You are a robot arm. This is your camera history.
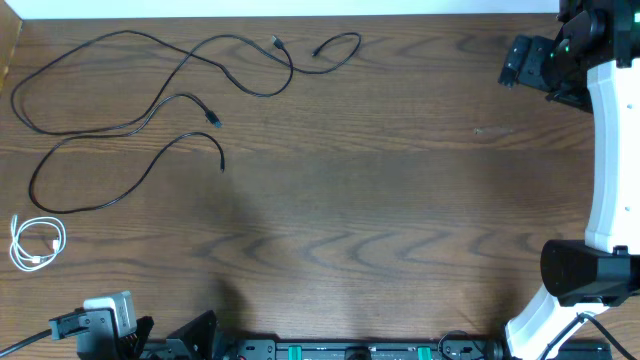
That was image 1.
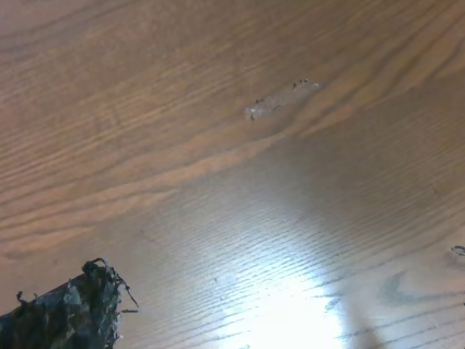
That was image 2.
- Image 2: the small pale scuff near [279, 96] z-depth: 371 millimetres
